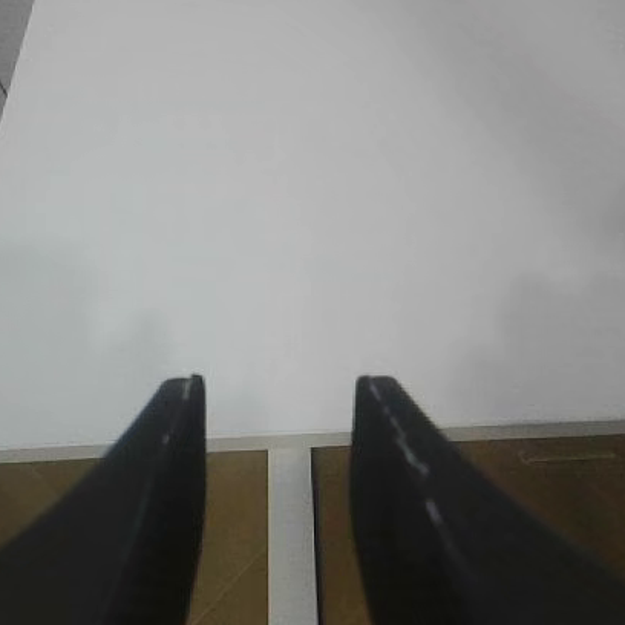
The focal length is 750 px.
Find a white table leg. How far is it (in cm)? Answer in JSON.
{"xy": [297, 487], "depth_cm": 88.9}
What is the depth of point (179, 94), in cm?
47.6
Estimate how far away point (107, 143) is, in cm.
45.6
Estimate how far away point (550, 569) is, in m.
0.069
